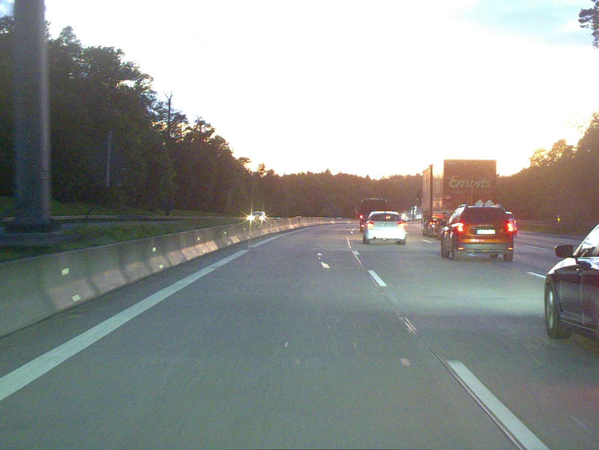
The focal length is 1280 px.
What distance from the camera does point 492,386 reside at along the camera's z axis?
1042cm

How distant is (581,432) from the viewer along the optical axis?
828 cm

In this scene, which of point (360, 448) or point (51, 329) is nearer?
point (360, 448)

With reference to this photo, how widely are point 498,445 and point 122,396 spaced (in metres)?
3.16

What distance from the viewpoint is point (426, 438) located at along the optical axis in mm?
8034

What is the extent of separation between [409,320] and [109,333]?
4018mm

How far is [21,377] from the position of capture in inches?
420

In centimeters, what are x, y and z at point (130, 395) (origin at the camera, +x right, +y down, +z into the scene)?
(-129, 130, 985)

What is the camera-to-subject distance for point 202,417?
28.9 ft

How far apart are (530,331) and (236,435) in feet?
24.7

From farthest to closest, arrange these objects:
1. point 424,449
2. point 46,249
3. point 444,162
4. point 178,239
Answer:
point 444,162, point 178,239, point 46,249, point 424,449

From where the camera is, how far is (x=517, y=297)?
20168 mm

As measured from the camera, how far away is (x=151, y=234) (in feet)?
90.8

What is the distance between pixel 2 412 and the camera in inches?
351

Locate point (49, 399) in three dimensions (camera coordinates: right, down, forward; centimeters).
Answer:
(-185, 128, 951)

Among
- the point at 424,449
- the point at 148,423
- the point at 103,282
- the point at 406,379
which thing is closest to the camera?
the point at 424,449

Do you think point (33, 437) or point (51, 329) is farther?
point (51, 329)

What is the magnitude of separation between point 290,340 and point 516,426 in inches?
215

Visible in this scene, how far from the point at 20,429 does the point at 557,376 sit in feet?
16.1

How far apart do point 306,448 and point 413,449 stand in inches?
25.5

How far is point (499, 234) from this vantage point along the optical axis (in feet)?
116

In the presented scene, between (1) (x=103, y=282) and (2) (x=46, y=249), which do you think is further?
(1) (x=103, y=282)

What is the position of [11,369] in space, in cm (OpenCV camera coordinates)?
(-249, 124, 1115)
